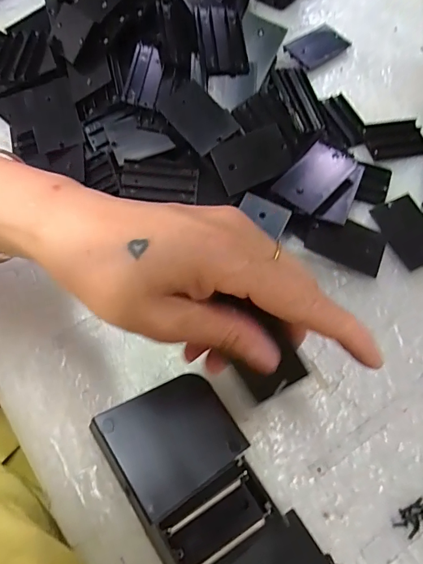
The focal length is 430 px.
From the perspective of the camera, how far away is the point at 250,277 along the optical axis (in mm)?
164

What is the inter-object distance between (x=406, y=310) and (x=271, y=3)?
32.3 centimetres

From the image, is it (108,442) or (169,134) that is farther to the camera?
(169,134)

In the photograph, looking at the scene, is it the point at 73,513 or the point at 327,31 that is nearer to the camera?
the point at 73,513

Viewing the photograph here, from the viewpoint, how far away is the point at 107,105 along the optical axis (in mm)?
327

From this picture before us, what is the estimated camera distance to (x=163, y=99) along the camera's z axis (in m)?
0.321

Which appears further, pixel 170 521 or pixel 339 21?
pixel 339 21

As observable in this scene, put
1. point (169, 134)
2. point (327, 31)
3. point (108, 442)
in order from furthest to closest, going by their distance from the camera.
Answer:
point (327, 31), point (169, 134), point (108, 442)

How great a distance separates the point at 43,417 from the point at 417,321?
0.253 m

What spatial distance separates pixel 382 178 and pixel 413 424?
18.2cm

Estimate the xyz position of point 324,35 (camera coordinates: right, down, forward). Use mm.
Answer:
(106, -232, 402)

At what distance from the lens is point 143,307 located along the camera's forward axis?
17.1cm

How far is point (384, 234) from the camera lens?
314 millimetres

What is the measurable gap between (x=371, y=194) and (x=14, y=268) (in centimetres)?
26.8

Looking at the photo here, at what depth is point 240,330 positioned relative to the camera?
0.616 feet

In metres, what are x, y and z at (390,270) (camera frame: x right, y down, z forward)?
(0.127, -0.008, 0.303)

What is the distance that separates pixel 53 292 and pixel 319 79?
0.286m

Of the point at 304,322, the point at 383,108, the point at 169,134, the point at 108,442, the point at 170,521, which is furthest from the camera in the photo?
the point at 383,108

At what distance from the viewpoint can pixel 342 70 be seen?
38.4 centimetres

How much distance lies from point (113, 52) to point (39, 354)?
0.242m

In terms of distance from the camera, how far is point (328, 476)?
0.255m

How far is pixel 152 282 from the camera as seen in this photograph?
0.544 feet

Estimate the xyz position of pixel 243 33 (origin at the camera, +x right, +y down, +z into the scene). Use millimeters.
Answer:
(24, -187, 322)
